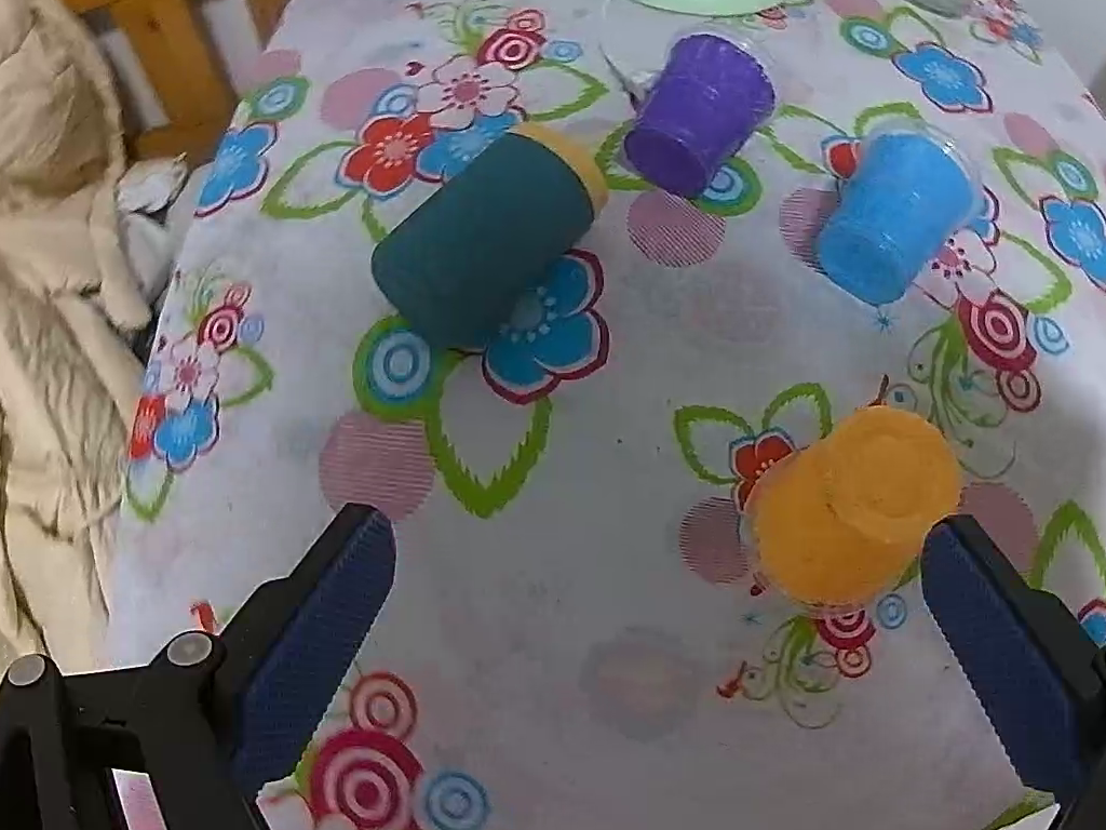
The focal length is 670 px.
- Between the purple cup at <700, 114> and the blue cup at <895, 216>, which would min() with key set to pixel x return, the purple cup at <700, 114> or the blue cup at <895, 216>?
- The purple cup.
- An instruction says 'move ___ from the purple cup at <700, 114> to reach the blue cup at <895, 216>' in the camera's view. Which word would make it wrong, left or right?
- Left.
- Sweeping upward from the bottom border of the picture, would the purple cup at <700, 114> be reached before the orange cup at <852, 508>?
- No.
